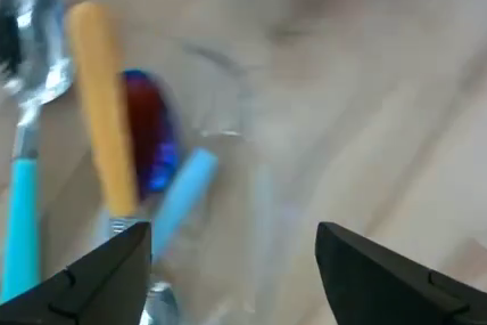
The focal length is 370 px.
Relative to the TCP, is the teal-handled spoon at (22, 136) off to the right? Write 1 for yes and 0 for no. 0
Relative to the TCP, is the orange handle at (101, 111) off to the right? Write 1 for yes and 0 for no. 0
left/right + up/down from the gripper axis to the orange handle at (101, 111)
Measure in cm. Left 5.8 cm, up 2.3 cm.
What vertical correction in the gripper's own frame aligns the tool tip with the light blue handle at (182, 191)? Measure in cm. Down 2.4 cm.
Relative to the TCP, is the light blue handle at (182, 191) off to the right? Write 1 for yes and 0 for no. 0
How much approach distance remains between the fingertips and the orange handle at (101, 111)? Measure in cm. 7.6 cm.
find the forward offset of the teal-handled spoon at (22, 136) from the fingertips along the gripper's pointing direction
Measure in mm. 90 mm.
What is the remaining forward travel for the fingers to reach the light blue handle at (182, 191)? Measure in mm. 91 mm.
